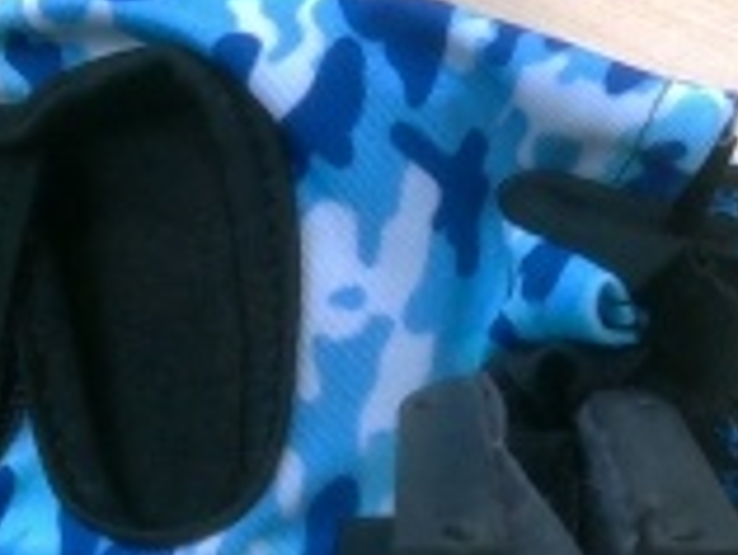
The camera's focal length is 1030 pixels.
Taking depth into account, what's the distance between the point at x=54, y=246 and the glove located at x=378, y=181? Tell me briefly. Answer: It comes to 5.3 cm.
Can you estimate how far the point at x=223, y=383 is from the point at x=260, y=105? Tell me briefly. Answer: 3.7 cm
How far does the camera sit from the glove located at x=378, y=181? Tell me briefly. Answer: Estimated at 10.1 cm.
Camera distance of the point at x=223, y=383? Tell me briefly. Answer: Somewhere near 12.7 cm.
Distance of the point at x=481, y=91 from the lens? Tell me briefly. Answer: I'd say 9.9 cm.
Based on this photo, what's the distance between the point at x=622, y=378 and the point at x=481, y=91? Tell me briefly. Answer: My estimate is 3.0 cm.
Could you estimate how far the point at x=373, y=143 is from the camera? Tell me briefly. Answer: Maybe 10.1 cm.
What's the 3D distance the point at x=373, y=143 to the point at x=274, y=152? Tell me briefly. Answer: Roughly 1.1 cm.
